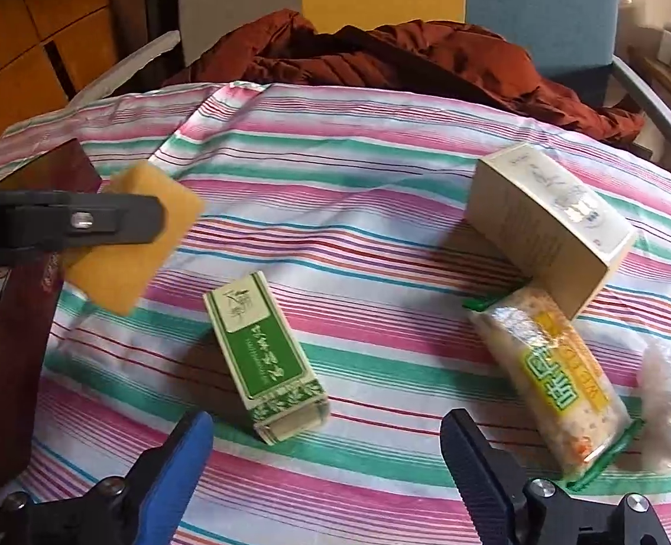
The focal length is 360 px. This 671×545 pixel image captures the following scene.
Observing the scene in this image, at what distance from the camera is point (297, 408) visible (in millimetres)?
131

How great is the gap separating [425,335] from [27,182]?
15.19 inches

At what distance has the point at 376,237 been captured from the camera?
22.1 centimetres

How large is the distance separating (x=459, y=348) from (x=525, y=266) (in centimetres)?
7.0

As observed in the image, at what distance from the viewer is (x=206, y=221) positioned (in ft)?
0.774

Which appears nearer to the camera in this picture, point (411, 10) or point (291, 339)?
point (291, 339)

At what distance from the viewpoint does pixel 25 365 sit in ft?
0.525

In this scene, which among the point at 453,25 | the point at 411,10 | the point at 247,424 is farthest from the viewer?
the point at 411,10

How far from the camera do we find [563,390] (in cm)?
13.8

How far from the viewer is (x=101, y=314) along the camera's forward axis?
0.637ft

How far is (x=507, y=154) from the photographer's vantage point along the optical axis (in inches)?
7.75

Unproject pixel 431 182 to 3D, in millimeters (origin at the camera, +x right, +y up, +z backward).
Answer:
(68, 65, -248)

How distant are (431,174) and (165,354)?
21.4 centimetres

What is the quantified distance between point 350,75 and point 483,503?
18.93 inches

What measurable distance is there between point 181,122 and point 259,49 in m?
0.242

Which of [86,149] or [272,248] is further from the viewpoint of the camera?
[86,149]

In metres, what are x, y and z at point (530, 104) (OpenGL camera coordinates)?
(0.241, 0.216, -0.373)

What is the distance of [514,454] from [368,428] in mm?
72

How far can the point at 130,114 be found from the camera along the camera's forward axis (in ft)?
1.269

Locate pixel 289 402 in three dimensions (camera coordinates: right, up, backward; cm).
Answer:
(-1.8, -4.9, -13.2)

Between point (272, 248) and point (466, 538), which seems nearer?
point (466, 538)

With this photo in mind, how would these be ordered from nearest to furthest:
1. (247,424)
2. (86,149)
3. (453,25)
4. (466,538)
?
(466,538) → (247,424) → (86,149) → (453,25)

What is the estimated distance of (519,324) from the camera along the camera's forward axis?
16.1cm
